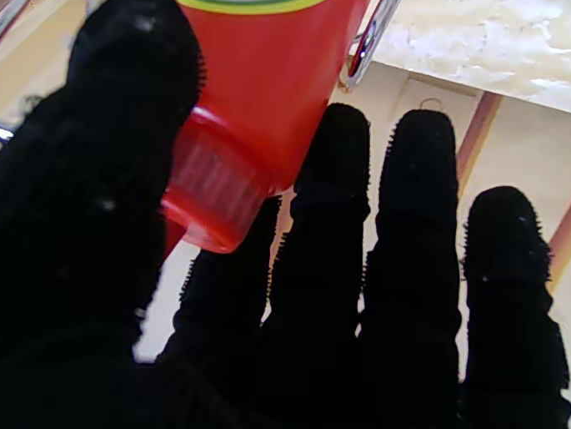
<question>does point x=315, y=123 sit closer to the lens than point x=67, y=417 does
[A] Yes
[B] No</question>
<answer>[B] No</answer>
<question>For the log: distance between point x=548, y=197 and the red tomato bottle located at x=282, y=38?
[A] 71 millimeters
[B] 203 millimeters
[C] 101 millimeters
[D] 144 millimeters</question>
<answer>[B] 203 millimeters</answer>
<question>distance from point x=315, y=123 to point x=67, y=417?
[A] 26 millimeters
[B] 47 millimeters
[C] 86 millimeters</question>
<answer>[C] 86 millimeters</answer>
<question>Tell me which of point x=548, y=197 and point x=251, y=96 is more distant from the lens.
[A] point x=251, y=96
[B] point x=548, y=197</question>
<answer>[B] point x=548, y=197</answer>
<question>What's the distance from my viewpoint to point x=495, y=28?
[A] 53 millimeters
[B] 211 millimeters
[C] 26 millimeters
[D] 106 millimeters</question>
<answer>[B] 211 millimeters</answer>
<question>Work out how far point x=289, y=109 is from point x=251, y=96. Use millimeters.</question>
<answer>10 millimeters</answer>
